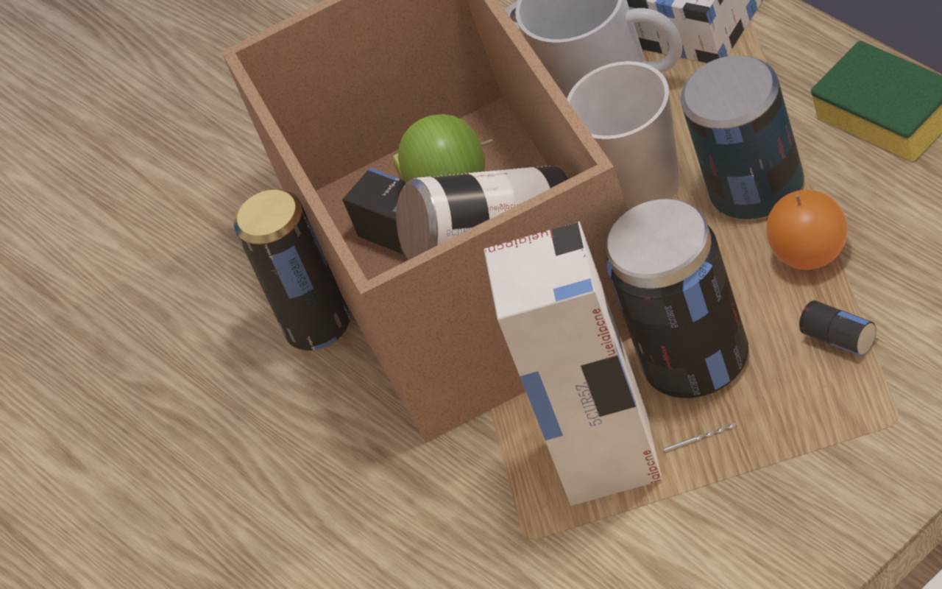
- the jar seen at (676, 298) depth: 7.4 ft
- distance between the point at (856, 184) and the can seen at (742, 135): 0.4 ft
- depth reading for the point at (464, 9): 8.3 ft
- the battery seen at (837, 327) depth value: 7.6 ft
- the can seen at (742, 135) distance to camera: 7.8 ft
